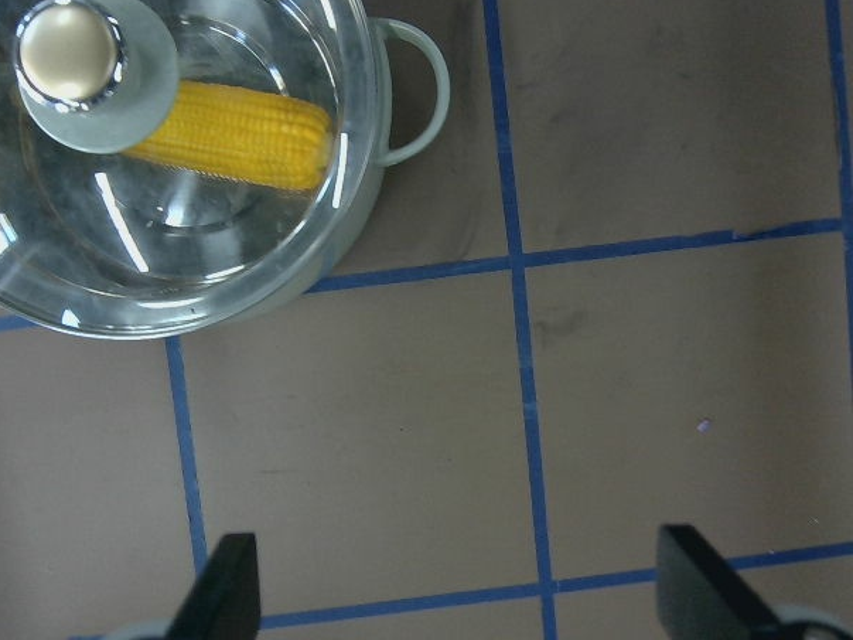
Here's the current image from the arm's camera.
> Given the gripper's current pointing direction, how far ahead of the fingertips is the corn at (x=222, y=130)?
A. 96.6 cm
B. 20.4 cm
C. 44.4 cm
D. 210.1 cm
B. 20.4 cm
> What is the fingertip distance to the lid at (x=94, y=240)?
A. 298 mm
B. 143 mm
A. 298 mm
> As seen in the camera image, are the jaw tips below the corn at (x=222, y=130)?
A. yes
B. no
A. yes
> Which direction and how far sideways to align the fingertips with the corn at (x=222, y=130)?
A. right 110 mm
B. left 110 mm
B. left 110 mm
